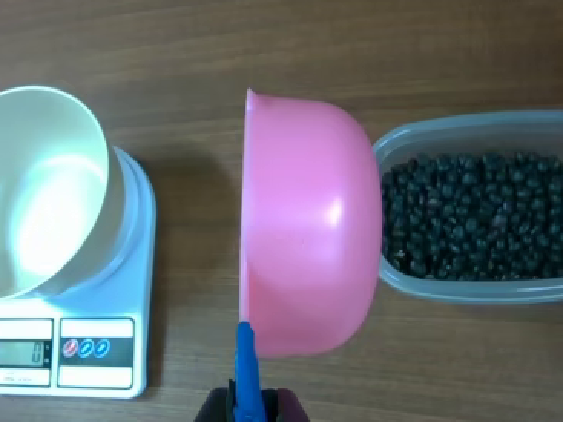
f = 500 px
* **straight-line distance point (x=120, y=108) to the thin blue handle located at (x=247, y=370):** 442 mm
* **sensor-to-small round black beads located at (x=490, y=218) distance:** 331 mm
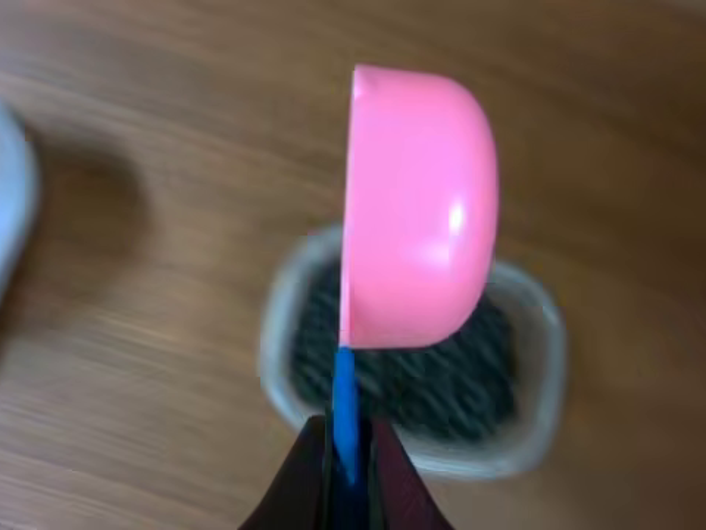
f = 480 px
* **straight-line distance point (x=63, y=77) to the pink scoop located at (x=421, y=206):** 343 mm
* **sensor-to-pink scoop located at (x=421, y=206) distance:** 99 mm
